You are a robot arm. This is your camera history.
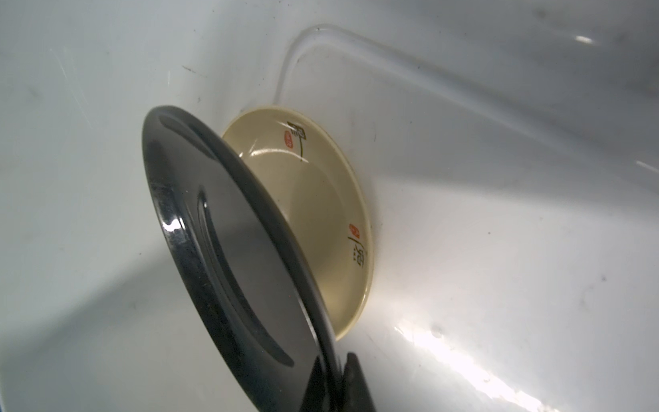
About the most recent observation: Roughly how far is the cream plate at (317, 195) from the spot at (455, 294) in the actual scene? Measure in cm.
8.8 cm
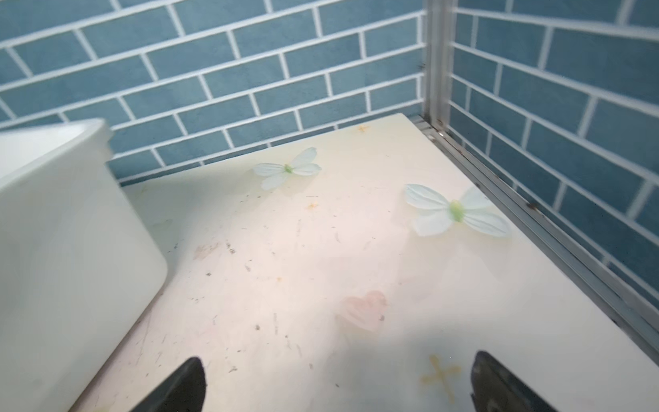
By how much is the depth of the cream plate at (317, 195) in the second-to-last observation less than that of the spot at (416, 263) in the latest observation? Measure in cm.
7.7 cm
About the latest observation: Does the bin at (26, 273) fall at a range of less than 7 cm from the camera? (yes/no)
no
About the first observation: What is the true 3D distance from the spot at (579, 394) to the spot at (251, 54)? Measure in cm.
22.2 cm
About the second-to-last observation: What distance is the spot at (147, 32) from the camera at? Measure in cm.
12.8 cm
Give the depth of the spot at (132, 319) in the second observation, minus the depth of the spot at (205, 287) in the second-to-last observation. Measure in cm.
7.5 cm
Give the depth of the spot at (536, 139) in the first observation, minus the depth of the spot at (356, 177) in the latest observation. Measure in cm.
-25.5 cm
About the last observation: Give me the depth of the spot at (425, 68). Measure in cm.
46.4 cm
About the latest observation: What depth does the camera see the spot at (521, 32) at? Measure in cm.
28.9 cm
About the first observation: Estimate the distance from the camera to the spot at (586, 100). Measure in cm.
9.2 cm
